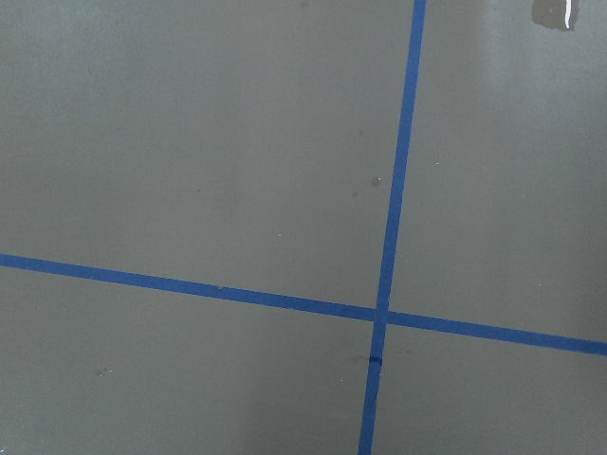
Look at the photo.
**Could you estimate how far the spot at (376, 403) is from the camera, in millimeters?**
350mm

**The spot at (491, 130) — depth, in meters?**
0.365m

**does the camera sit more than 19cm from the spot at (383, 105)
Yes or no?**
yes

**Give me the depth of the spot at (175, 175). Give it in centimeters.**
37.8cm

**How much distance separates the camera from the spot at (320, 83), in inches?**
14.9in

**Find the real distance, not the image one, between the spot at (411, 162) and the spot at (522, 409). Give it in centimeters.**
21.4cm

